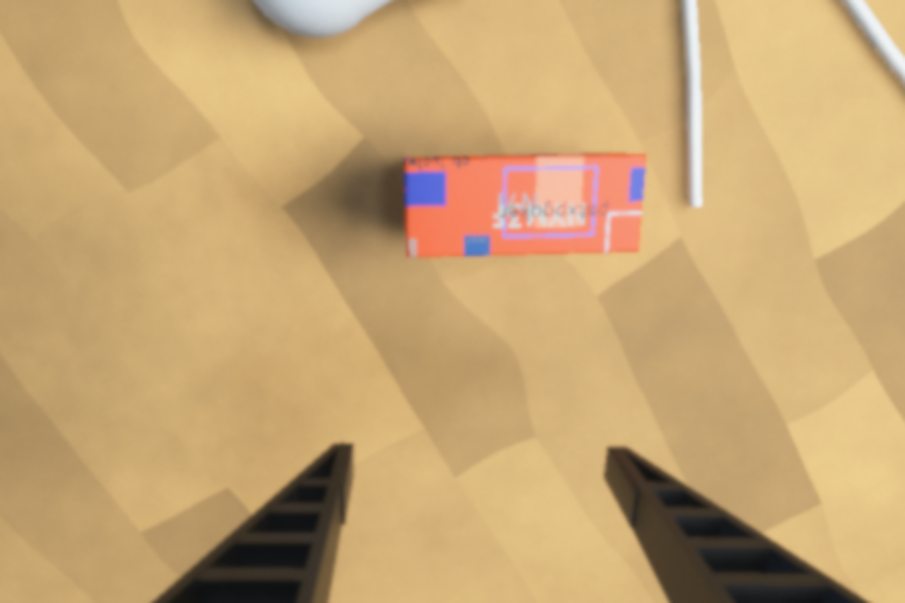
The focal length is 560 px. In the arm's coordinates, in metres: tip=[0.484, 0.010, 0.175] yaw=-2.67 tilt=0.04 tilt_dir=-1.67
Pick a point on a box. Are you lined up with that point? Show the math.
Box: pixel (524, 204)
Going straight down, the gripper lands at: (444, 318)
Error right in the picture ≈ 0.021 m
Error up in the picture ≈ 0.056 m
Picture right, in the arm's axes = (cos(yaw), sin(yaw)) = (cos(-2.67), sin(-2.67)) = (-0.891, -0.454)
Picture up, in the arm's axes = (-sin(yaw), cos(yaw)) = (0.454, -0.891)
Move = error right × picture right + error up × picture up = 0.021 × (-0.891, -0.454) + 0.056 × (0.454, -0.891) = (0.007, -0.059) m
Goal = tip + move = (0.484, 0.010) + (0.007, -0.059) = (0.491, -0.049) m
Distance to move = √(0.007² + (-0.059)²) = 0.059 m
Lined up (within 0.02 m)? 0.059 ≥ 0.02, so no
